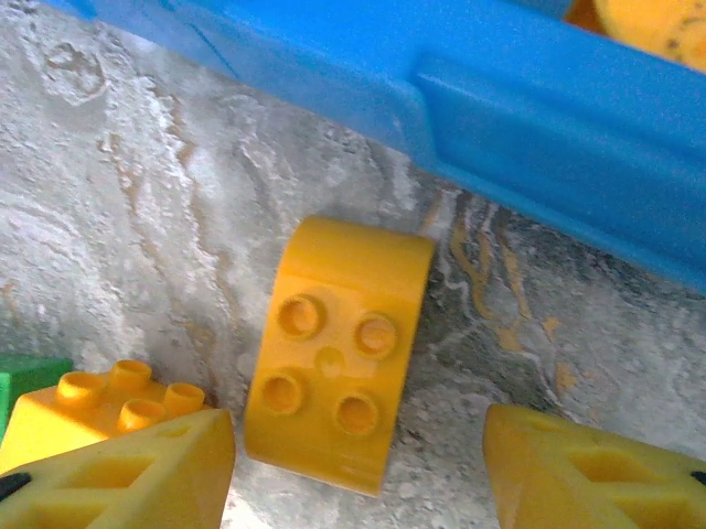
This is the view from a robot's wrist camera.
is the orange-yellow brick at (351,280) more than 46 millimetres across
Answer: No.
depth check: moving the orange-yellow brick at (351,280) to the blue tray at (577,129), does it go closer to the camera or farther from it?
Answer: closer
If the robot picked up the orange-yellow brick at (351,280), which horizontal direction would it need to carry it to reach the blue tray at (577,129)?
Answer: right
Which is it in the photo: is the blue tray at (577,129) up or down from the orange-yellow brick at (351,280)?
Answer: up
